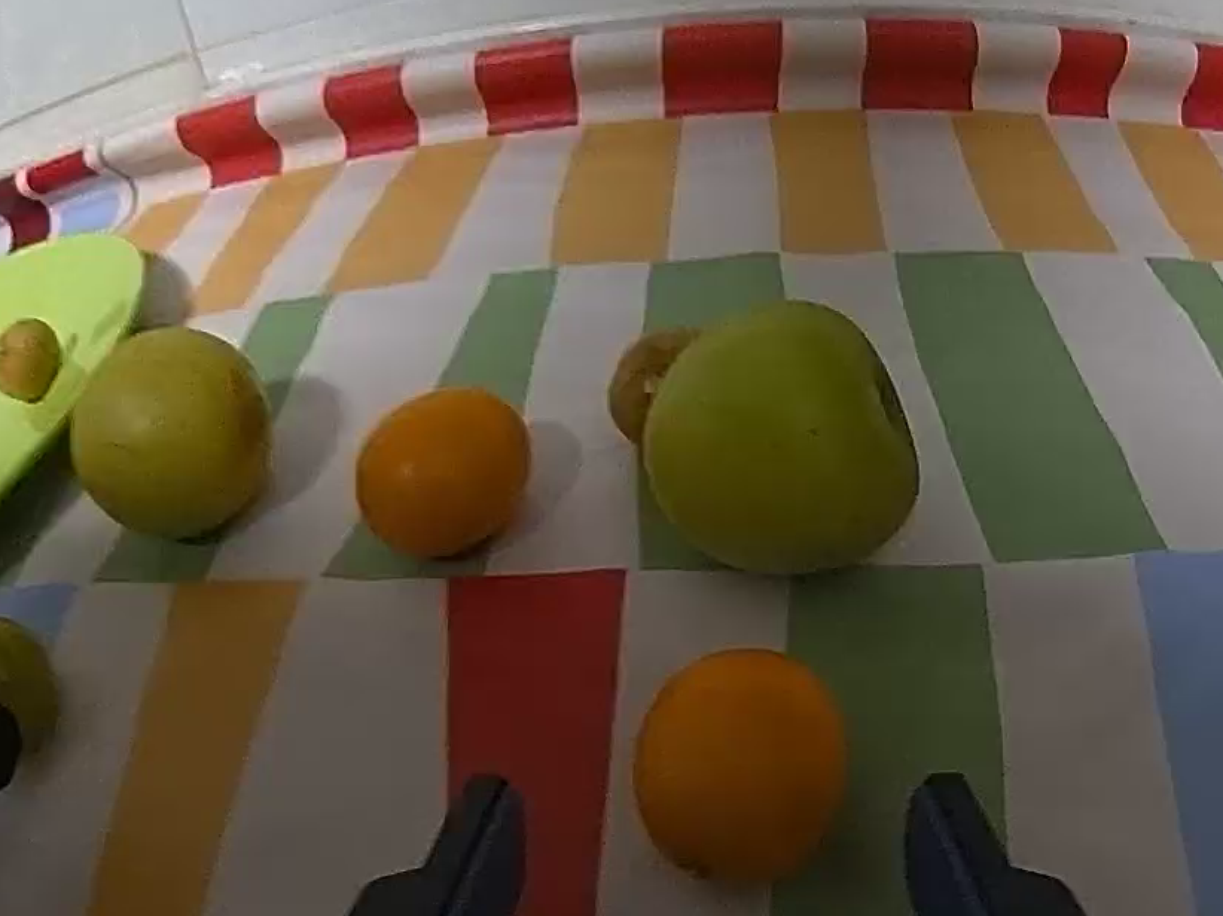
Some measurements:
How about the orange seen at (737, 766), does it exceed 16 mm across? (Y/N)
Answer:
Y
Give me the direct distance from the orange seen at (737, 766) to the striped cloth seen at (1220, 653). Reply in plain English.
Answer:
Somewhere around 99 mm.
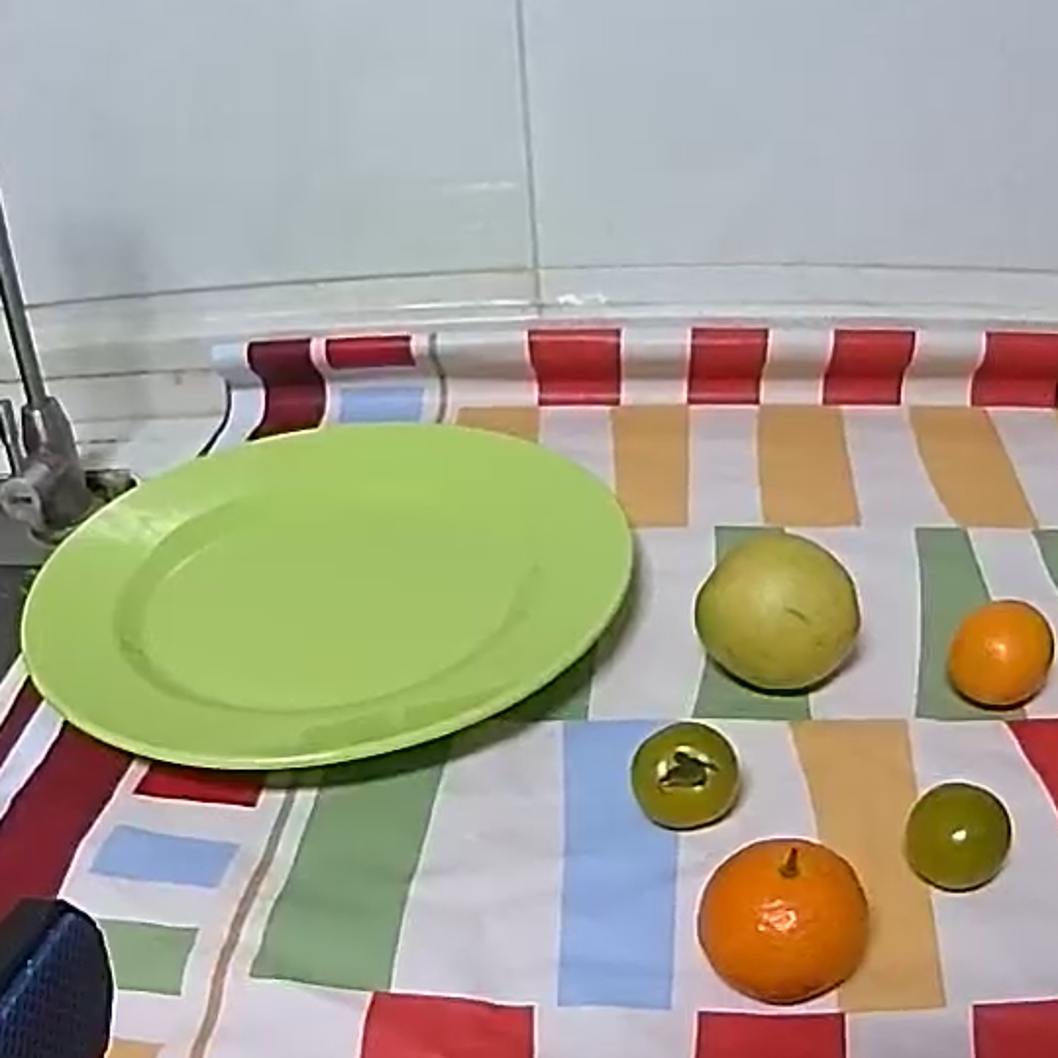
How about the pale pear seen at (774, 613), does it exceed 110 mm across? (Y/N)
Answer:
N
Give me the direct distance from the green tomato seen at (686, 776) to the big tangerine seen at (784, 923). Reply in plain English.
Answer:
Somewhere around 64 mm.
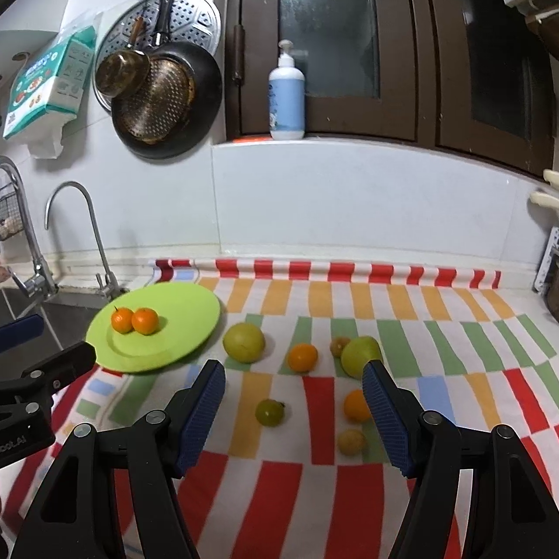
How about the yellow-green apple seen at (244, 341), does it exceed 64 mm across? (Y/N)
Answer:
N
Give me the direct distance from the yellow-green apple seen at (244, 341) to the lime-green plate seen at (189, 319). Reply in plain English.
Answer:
Somewhere around 129 mm.
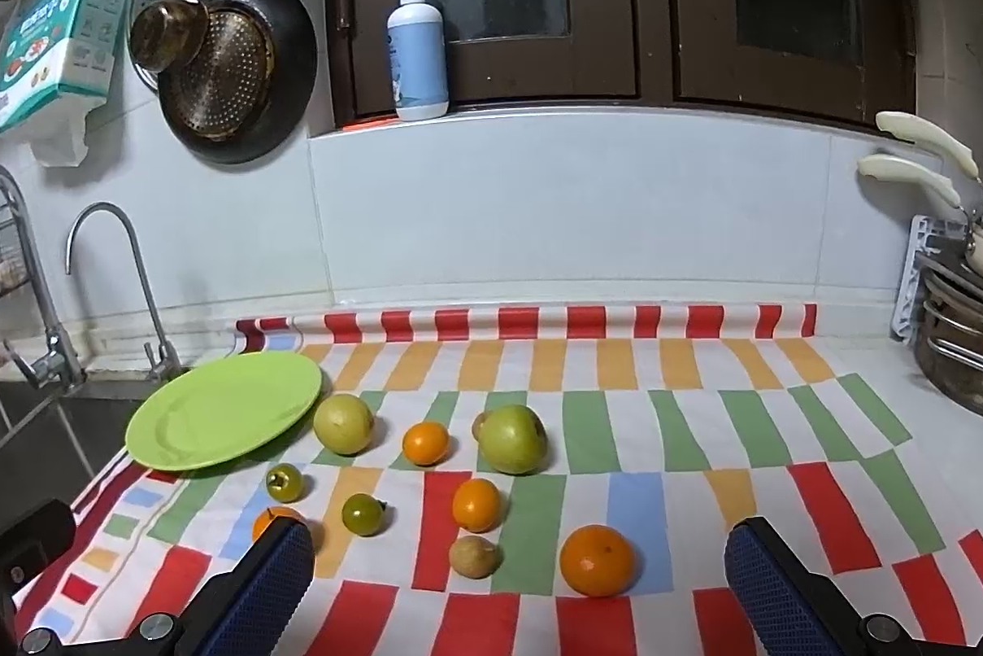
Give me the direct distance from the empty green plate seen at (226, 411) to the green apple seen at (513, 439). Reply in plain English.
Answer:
Somewhere around 311 mm.
